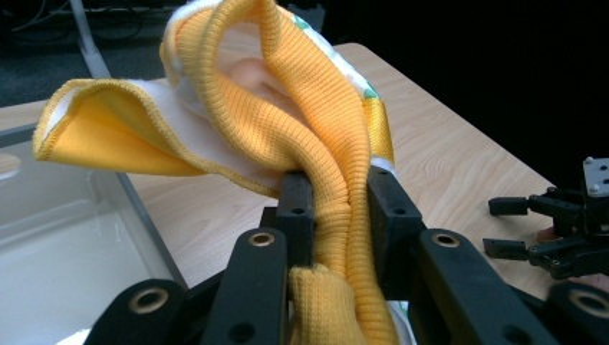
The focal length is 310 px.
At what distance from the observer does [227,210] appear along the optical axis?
315mm

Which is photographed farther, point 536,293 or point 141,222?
point 536,293

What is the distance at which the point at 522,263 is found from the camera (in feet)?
1.159

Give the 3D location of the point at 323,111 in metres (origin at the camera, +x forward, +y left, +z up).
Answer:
(0.102, -0.006, 0.020)

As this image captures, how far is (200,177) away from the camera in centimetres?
33.3

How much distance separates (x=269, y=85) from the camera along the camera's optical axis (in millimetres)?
107

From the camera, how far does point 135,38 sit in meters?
1.596

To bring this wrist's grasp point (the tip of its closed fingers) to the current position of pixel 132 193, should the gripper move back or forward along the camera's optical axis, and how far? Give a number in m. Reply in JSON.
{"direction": "forward", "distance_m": 0.092}

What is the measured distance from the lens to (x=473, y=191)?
1.364 ft

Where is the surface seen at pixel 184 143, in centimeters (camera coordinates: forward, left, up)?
(10.6, 4.1, 1.0)

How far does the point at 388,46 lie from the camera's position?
114.9cm

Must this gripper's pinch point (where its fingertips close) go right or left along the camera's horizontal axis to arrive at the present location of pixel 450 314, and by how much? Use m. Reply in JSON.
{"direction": "right", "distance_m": 0.016}

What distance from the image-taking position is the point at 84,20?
128.5cm

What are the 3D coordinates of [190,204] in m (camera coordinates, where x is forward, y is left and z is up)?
(0.310, 0.114, -0.032)

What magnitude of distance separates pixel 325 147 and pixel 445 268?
50 mm

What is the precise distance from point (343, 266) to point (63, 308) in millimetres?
245

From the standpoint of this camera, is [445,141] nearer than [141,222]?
No

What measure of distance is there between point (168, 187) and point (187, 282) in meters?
0.103

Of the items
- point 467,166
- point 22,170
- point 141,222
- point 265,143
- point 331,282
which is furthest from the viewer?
point 467,166

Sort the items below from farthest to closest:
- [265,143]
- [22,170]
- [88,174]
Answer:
[88,174]
[22,170]
[265,143]

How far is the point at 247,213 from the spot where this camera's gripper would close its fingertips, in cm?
21.8

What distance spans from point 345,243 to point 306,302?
0.024 meters

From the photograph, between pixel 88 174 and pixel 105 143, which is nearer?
pixel 105 143

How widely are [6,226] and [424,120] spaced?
20.45 inches

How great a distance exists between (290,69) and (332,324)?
0.073 m

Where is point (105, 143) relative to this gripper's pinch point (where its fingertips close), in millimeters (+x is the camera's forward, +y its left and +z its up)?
(0, 83, 18)

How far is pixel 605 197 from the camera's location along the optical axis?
28.0 cm
